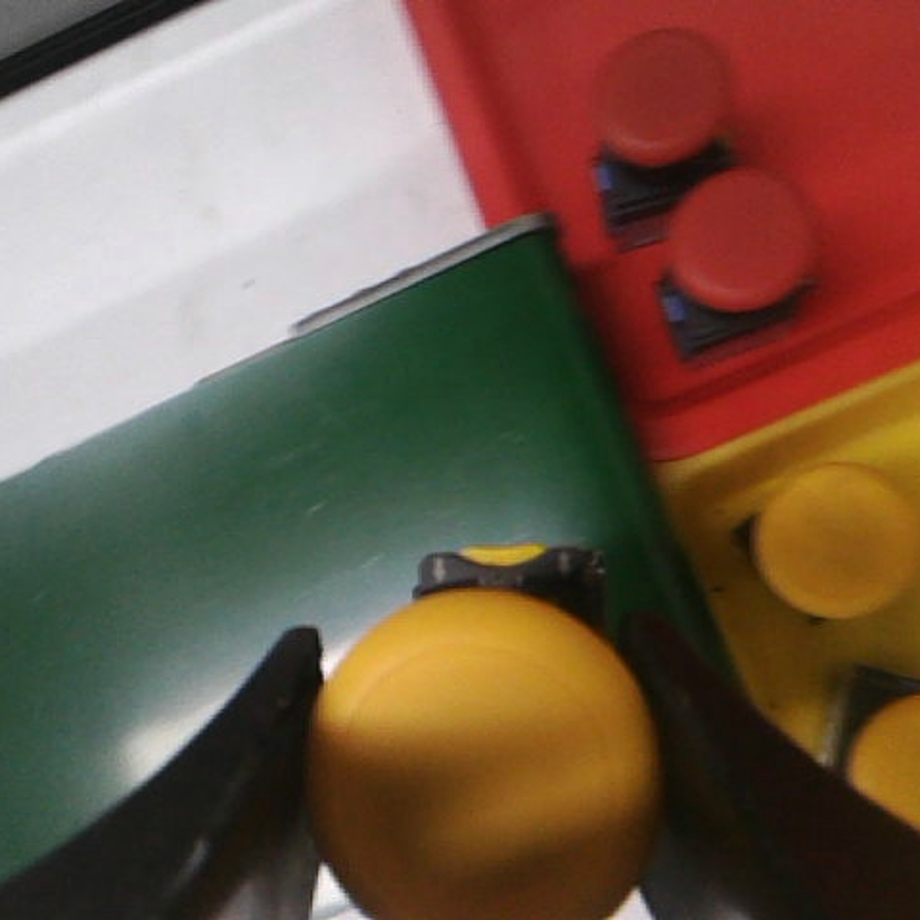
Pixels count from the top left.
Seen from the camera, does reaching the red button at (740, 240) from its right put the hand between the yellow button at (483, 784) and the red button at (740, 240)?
No
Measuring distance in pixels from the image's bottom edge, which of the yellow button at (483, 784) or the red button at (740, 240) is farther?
The red button
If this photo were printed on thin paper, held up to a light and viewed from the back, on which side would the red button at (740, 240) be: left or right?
Left
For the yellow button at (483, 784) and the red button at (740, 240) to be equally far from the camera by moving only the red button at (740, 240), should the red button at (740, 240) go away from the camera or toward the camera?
Toward the camera
